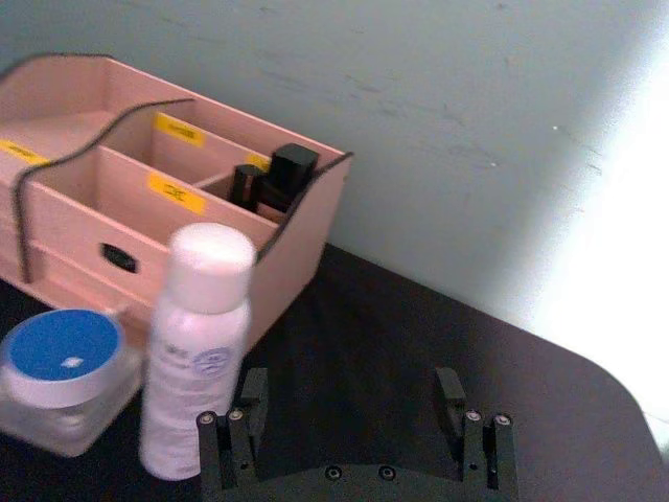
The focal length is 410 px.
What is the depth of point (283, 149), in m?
0.30
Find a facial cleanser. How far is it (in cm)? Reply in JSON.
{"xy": [197, 356], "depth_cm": 17.7}
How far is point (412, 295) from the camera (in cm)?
45.3
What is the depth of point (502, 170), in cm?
41.8
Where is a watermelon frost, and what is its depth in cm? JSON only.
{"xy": [67, 361], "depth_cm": 20.8}
